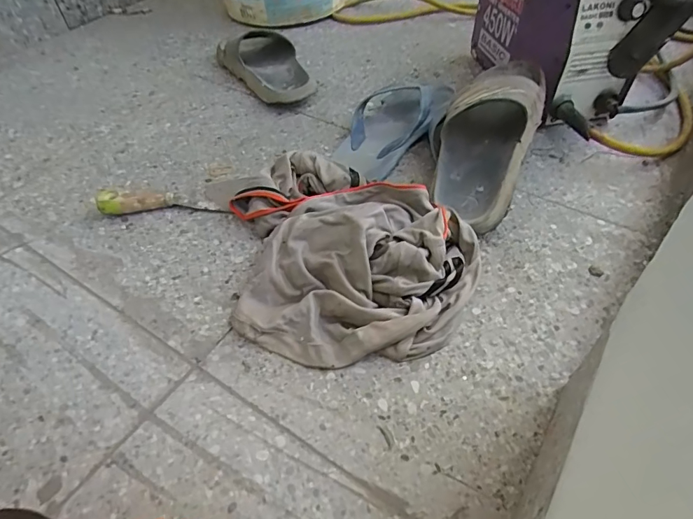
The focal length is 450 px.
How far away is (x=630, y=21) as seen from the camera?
564 millimetres

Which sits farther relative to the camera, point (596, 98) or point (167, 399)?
point (596, 98)

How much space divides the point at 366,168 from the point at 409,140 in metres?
0.074

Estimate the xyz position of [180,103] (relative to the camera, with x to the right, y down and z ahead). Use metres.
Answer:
(-0.276, -0.261, 0.746)

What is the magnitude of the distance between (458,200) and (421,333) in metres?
0.185

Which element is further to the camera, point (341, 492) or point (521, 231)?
point (521, 231)

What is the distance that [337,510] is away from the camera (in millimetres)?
337

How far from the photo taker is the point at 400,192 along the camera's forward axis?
0.483 m

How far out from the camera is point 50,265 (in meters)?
0.513

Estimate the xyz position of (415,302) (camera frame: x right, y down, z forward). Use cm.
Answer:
(6.5, 4.1, 42.2)

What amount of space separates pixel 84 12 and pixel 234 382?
1011mm

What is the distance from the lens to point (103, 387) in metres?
0.411

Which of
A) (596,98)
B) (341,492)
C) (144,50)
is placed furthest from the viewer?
(144,50)

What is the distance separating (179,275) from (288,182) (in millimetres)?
164

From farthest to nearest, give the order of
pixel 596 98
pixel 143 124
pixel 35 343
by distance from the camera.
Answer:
1. pixel 143 124
2. pixel 596 98
3. pixel 35 343

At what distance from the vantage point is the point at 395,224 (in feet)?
1.541

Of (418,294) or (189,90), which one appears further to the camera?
(189,90)

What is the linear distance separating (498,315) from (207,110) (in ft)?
1.814

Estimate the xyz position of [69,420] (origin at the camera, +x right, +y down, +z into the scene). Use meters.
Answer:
(-0.242, 0.141, 0.390)

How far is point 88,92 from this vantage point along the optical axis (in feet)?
2.591

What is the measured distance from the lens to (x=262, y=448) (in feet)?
1.208

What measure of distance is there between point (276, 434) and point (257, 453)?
0.021 m

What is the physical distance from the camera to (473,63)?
2.627ft
